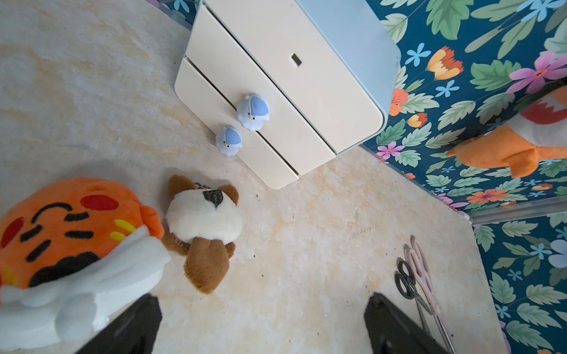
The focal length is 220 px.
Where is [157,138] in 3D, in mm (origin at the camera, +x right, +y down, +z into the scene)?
(-139, -39, 230)

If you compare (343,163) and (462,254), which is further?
(462,254)

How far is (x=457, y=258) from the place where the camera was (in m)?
0.598

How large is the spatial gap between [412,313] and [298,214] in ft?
0.941

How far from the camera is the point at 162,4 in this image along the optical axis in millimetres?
300

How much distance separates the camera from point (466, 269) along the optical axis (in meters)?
0.604

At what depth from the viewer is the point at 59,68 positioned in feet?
0.642

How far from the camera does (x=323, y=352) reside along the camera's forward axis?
10.53 inches

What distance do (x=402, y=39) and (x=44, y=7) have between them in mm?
440

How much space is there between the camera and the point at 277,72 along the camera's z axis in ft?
0.628

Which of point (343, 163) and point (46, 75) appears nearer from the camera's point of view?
point (46, 75)

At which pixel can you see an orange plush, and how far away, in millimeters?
(62, 234), 119 millimeters

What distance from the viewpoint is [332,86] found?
181 mm

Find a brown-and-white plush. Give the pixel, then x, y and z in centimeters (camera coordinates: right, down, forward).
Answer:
(204, 228), at (-7.3, 4.4, 19.3)

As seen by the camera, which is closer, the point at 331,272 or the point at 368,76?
the point at 368,76

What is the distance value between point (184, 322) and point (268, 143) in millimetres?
184

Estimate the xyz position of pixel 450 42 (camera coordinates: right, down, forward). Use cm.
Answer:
(24.1, -18.3, 34.0)

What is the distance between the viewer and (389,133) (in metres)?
0.502
